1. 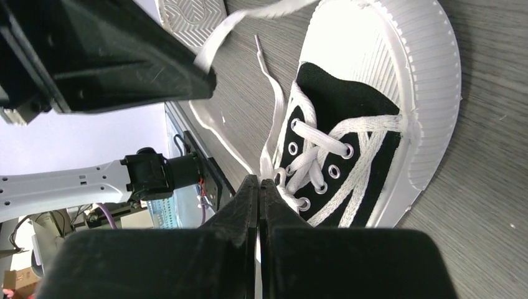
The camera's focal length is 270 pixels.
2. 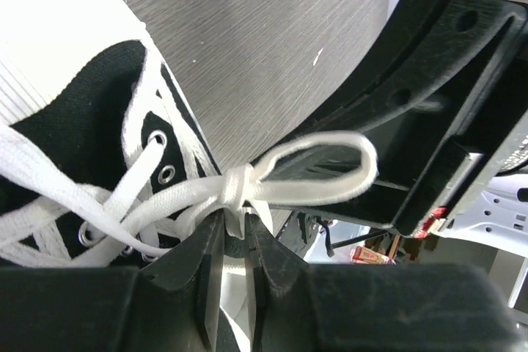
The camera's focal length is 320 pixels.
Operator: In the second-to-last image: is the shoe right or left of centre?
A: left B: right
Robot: B
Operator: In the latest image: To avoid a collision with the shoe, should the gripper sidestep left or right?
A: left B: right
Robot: B
